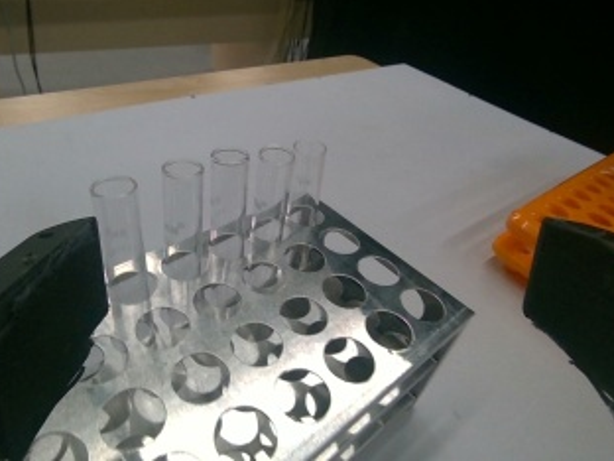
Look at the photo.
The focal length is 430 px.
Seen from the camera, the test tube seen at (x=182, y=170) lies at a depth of 16.0 centimeters.
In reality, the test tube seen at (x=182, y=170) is 1.4 centimeters wide.
